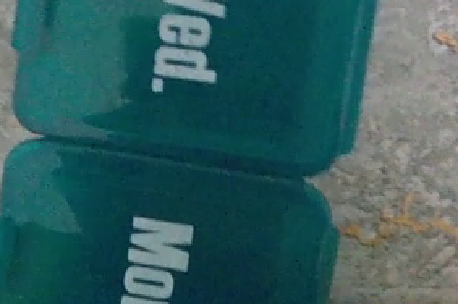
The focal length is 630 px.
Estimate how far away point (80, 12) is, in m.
0.07
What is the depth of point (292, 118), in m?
0.07
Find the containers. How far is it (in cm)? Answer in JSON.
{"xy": [191, 41], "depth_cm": 7.0}
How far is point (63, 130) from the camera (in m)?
0.07
